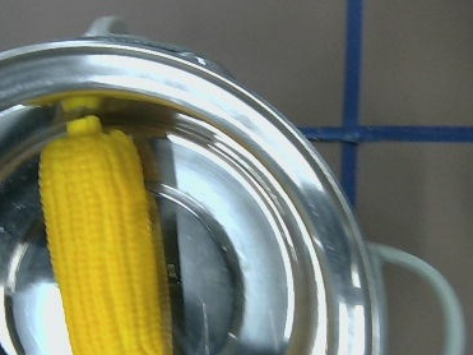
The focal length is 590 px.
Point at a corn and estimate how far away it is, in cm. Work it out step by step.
Position in the image: (101, 233)
Endpoints: (65, 312), (166, 291)
Size in pixels = √((166 − 65)² + (312 − 291)²) = 103 px
True size ≈ 4.9 cm
Distance = focal length × true size ÷ size in pixels = 590 × 4.9 ÷ 103 = 28.1 cm
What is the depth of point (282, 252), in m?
0.29
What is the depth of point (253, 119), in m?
0.24
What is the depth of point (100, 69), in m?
0.25
